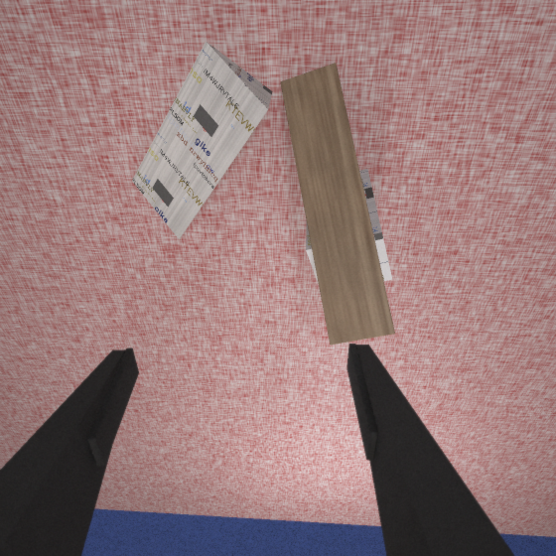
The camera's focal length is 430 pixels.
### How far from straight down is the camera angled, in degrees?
Approx. 40 deg

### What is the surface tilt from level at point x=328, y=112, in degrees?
Approx. 49 deg

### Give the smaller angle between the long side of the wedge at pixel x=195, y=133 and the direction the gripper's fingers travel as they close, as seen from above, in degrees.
Approx. 54 deg

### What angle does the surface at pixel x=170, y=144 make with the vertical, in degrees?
Approx. 55 deg

